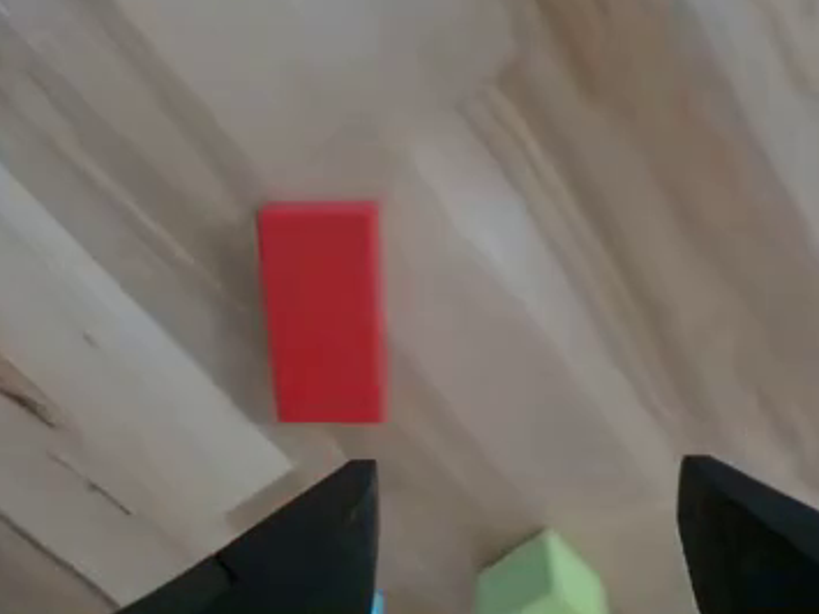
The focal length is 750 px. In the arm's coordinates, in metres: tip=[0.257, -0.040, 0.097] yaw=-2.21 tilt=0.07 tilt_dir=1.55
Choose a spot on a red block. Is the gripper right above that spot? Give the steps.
Red block: pixel (317, 234)
Spot straight below the gripper: (526, 277)
Gap right in the image ≈ -0.055 m
Gap up in the image ≈ 0.014 m
Image right, in the arm's axes = (cos(yaw), sin(yaw)) = (cos(-2.21), sin(-2.21)) = (-0.597, -0.803)
Image up, in the arm's axes = (-sin(yaw), cos(yaw)) = (0.803, -0.597)
Move = gap right × image right + gap up × image up = -0.055 × (-0.597, -0.803) + 0.014 × (0.803, -0.597) = (0.044, 0.036) m
New position = tip + move = (0.257, -0.040) + (0.044, 0.036) = (0.301, -0.004) m
Length of the move = √(0.044² + 0.036²) = 0.057 m
Lined up (within 0.02 m)? 0.057 ≥ 0.02, so no
